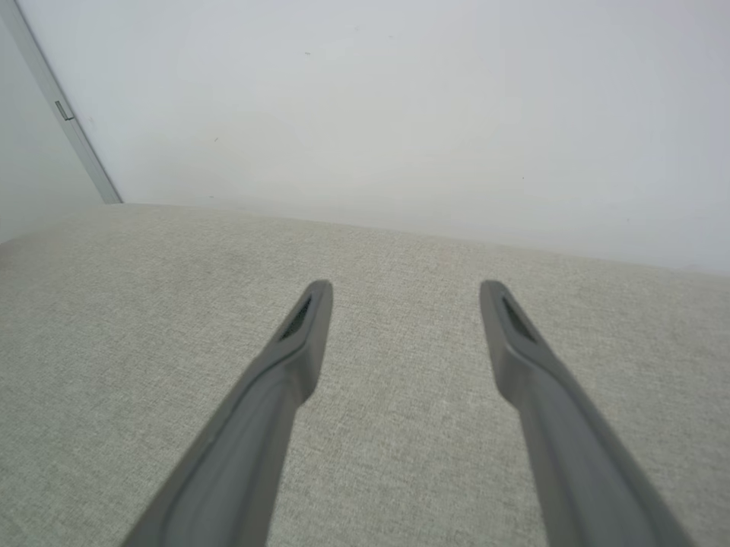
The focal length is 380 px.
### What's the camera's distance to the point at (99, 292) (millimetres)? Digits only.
346

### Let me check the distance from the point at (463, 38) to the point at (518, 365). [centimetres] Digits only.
42.7

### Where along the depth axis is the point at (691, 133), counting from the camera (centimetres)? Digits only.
34.4

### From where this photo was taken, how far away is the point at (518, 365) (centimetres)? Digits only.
7.7

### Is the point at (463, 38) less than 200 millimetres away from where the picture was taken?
no

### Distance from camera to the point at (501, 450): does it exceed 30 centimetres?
no

